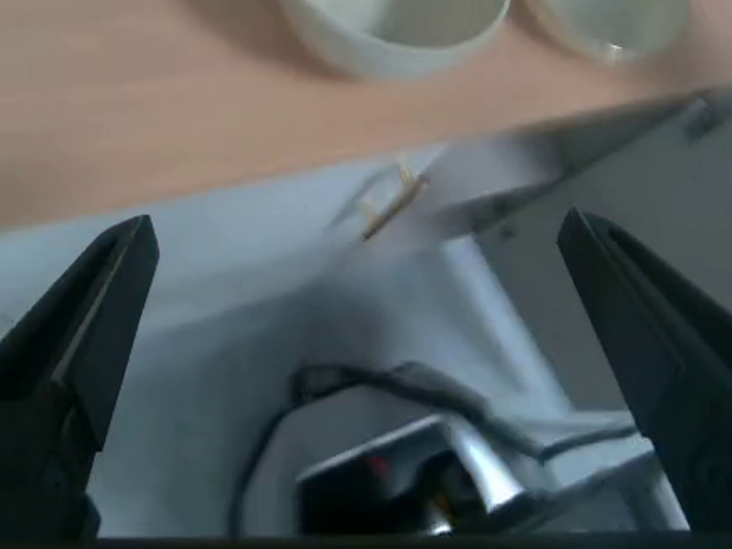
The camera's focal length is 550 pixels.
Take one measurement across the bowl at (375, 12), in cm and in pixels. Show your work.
Physical size ~ 12.8 cm
Edges: (286, 12), (506, 12)
Size in the image = 506 - 286 = 220 px
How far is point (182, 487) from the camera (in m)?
0.972
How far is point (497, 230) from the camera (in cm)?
103.8
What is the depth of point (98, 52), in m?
0.301
